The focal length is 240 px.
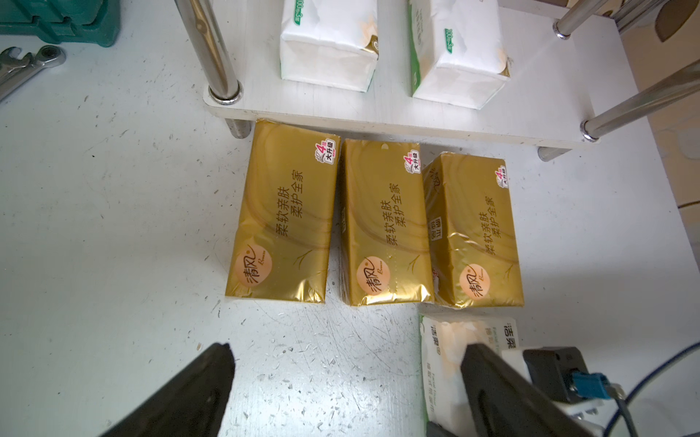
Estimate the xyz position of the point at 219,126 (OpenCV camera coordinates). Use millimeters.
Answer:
(-156, -103, 295)

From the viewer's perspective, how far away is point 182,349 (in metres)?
0.24

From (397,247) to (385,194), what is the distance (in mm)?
49

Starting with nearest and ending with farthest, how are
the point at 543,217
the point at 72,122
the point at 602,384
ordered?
the point at 602,384
the point at 72,122
the point at 543,217

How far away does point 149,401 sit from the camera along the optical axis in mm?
66

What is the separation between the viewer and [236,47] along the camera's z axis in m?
0.25

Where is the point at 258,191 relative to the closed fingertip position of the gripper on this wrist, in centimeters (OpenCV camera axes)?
(-7.9, -7.2, 11.9)

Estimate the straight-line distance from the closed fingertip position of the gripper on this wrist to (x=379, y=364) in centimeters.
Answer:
20.8

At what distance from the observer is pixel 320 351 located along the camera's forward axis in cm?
26.3

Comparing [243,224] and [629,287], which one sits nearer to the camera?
[243,224]

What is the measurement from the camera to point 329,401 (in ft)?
0.83

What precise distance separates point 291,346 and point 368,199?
0.17 metres

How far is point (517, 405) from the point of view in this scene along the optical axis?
0.221ft

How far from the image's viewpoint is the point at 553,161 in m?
0.40

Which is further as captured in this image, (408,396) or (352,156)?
(408,396)

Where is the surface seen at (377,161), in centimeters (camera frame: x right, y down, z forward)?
(2.9, -5.3, 24.5)

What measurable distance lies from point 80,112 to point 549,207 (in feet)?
2.02

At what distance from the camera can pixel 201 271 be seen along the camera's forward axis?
256 mm

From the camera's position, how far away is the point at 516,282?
0.821ft

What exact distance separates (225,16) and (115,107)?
158 mm

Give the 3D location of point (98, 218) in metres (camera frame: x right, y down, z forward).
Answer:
(-0.255, 0.001, 0.248)

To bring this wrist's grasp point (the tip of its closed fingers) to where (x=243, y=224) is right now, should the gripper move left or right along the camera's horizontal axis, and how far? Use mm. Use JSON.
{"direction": "left", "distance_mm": 90}

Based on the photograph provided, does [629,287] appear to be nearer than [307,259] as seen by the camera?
No

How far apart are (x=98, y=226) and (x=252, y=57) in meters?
0.22

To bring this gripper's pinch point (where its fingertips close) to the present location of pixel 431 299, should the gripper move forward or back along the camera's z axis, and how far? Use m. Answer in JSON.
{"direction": "forward", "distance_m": 0.134}

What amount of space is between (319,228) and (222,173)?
149mm

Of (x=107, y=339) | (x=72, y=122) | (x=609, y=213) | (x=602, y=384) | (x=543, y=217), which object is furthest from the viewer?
(x=609, y=213)
